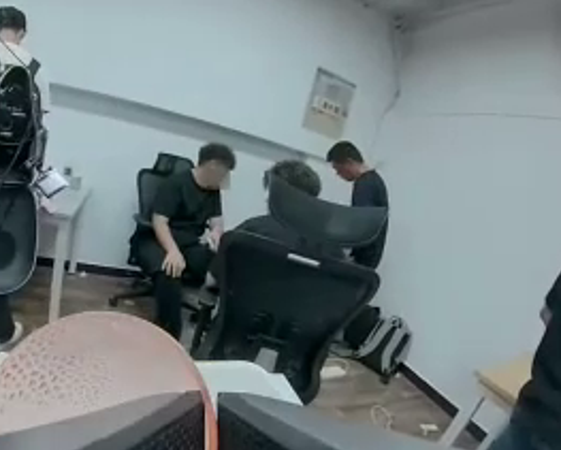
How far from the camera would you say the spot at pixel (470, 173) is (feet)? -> Estimated at 7.9 feet.
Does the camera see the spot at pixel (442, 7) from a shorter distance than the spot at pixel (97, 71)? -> No
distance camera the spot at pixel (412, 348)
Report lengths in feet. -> Roughly 8.4 feet from the viewpoint.
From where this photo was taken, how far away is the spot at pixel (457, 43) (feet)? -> About 8.5 feet from the camera.
